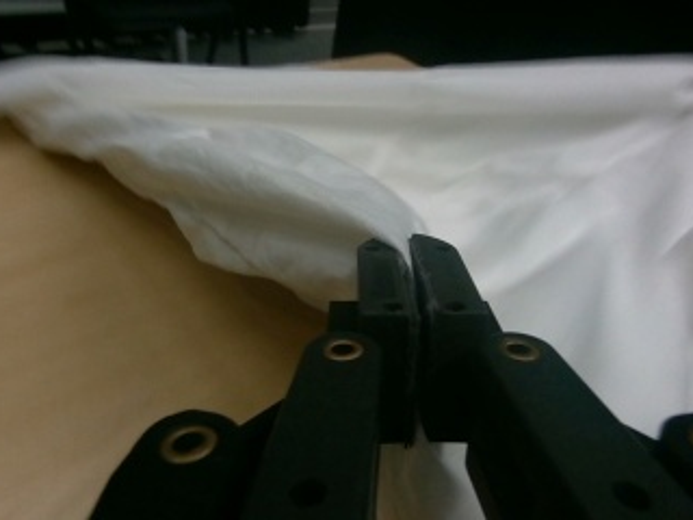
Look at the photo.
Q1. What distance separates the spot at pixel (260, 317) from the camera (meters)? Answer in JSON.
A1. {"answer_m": 0.283}

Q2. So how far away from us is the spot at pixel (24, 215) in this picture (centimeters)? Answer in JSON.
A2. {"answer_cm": 31.6}

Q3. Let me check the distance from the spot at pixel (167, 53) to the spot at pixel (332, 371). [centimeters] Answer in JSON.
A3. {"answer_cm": 216.0}

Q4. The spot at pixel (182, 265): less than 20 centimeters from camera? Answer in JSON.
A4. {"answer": false}

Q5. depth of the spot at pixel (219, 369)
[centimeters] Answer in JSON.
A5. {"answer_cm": 25.3}

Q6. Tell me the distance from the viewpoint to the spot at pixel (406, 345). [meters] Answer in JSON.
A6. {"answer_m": 0.081}

